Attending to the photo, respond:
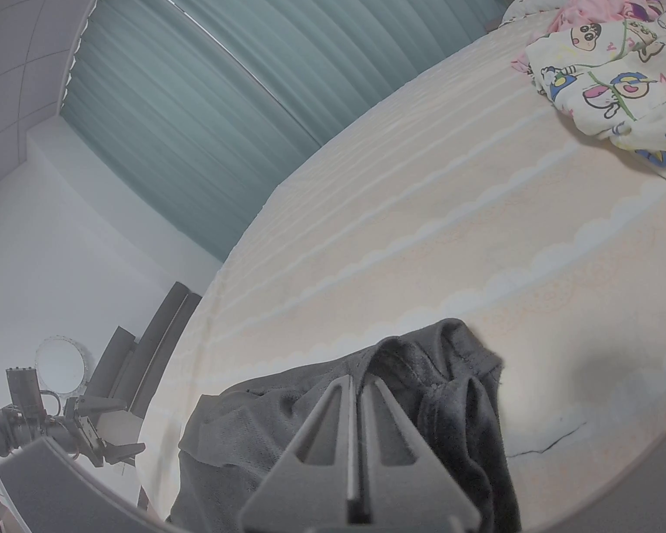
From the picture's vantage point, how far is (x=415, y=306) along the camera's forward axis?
0.134 meters

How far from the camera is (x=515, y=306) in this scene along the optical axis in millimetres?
89

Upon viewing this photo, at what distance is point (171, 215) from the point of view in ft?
6.370

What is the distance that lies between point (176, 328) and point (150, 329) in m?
0.232

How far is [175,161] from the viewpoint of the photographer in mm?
1569

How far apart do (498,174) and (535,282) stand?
4.17 inches

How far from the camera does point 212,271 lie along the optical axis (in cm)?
220.2

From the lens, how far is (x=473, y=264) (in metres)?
0.121

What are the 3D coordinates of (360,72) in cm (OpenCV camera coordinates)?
(14.2, -114.2, 106.4)

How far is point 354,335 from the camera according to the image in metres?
0.156

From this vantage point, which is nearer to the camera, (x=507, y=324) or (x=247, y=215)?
(x=507, y=324)

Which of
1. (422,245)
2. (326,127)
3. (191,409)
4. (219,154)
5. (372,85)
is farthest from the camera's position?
(219,154)

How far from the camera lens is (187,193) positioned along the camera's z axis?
1.780 m

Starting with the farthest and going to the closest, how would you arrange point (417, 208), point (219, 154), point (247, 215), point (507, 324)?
point (247, 215), point (219, 154), point (417, 208), point (507, 324)

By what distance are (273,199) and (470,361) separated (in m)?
1.089

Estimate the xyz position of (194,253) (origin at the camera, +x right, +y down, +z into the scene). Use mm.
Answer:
(-1409, -124, 2103)

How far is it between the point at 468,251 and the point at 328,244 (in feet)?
0.584

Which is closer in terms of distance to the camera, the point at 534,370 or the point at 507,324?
the point at 534,370

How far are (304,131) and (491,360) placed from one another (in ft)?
5.288

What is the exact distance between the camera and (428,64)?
966 millimetres

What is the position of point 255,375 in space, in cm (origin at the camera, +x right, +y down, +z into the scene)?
(-8.0, 11.0, 21.2)

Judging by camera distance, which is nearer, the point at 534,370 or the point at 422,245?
the point at 534,370

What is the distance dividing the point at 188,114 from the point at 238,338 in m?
1.835
